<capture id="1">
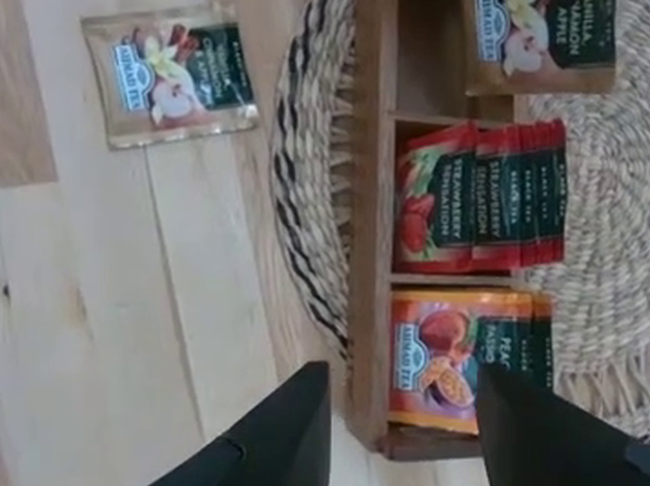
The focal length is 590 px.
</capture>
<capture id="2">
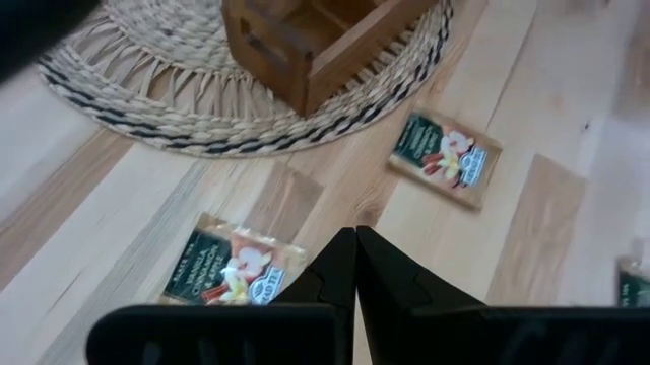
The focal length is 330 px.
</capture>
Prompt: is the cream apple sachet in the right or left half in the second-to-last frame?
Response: left

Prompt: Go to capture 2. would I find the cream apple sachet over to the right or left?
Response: right

